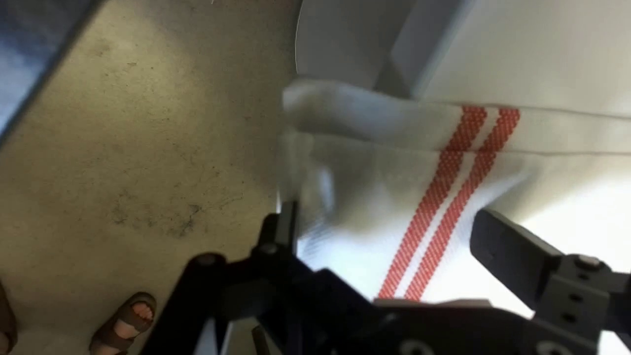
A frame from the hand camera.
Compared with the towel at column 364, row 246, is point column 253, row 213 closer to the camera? no
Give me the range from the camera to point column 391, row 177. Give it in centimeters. ~13.3 centimeters
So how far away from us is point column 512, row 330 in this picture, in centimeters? ~8.8 centimeters
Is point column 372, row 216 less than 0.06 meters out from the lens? no
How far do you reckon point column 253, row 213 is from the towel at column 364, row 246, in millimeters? ~995 millimeters
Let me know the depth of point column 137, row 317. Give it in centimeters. ~112.4 centimeters
